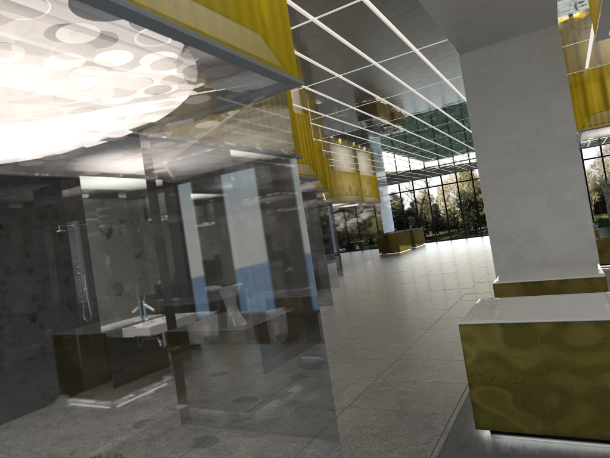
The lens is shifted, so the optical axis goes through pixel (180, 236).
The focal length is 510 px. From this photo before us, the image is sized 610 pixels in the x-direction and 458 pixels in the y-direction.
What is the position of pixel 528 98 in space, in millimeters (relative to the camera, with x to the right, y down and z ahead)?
(6524, -2598, 9538)

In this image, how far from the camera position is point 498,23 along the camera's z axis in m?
8.75

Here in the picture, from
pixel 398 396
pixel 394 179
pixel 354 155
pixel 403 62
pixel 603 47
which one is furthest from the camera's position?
pixel 394 179

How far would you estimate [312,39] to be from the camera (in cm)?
969

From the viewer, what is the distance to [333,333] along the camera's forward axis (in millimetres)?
11217

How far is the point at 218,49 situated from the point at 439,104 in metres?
15.4

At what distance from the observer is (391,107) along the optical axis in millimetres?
16317

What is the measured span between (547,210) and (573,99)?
27.9 ft

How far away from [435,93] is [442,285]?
6.04 m

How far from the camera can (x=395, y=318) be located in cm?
1193

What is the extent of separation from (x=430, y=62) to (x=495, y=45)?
2.63 metres

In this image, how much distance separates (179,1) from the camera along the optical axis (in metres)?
3.90

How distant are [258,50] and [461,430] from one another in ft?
14.3

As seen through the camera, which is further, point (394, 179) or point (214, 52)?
point (394, 179)

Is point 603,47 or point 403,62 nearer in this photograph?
point 403,62

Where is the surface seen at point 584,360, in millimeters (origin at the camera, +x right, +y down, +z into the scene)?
(3533, 1086, 4466)

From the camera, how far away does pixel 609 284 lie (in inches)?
487

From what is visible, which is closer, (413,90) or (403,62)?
(403,62)

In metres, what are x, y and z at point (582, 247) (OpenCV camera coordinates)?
(7.25, 0.20, 9.20)

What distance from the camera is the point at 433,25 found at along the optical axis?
9.84 metres

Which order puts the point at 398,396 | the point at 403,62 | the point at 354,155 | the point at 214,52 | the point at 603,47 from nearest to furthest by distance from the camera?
the point at 214,52
the point at 398,396
the point at 403,62
the point at 603,47
the point at 354,155

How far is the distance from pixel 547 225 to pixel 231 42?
8.26m

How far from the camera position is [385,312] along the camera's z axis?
42.7ft
